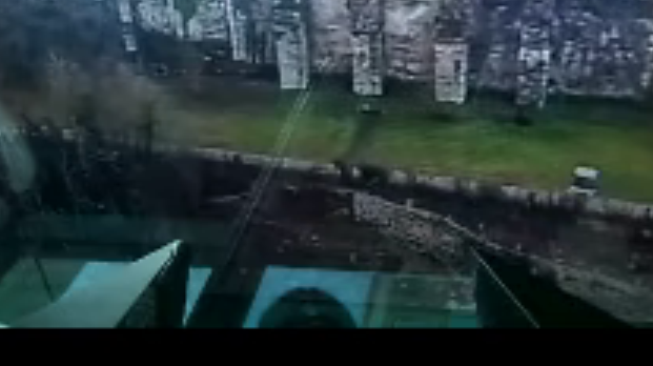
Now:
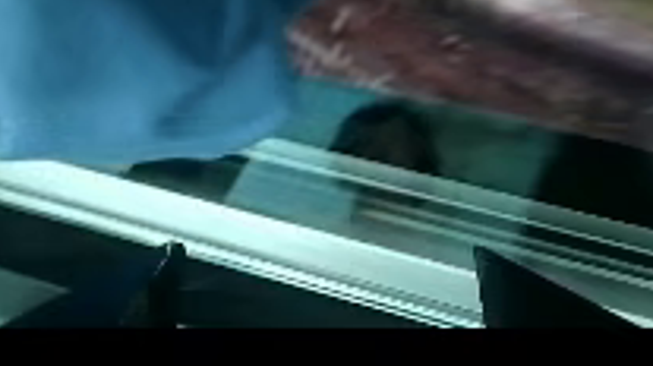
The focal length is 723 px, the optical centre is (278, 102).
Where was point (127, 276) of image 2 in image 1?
on the gripper
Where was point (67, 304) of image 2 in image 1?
on the gripper
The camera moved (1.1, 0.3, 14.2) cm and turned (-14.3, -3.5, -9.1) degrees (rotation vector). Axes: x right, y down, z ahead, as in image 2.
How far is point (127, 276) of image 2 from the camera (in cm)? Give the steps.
Match in image 1: it moves with the camera, so can't triangulate
Estimated depth ≈ 16.5 cm
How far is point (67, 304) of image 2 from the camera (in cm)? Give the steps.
Match in image 1: it moves with the camera, so can't triangulate
Estimated depth ≈ 14.7 cm
